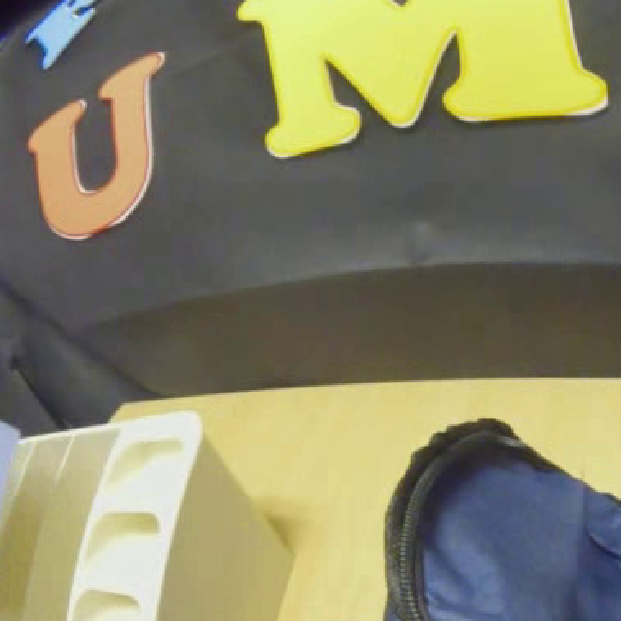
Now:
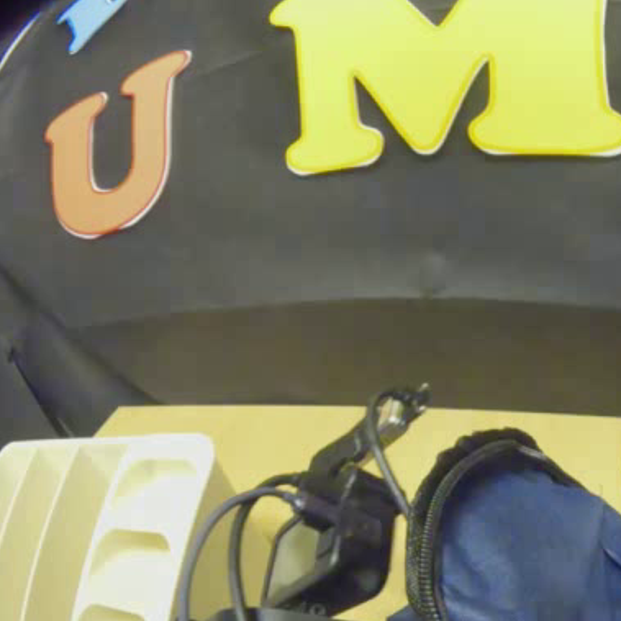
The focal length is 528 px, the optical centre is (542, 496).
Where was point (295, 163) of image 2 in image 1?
[275, 147]
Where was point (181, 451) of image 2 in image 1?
[171, 430]
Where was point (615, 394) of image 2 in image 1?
[615, 353]
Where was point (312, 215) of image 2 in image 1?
[296, 195]
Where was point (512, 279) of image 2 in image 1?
[499, 242]
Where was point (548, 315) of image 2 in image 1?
[539, 277]
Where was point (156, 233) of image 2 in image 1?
[145, 227]
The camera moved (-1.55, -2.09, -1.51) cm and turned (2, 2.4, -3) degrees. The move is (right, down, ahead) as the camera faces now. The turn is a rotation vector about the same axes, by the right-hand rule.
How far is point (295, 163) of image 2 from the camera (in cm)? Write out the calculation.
Same point in image 1: (275, 147)
Lens distortion: too large to triangulate
Depth by eye: about 38.4 cm
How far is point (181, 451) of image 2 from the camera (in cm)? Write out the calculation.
Same point in image 1: (171, 430)
Lens distortion: too large to triangulate
Depth by eye: about 31.8 cm
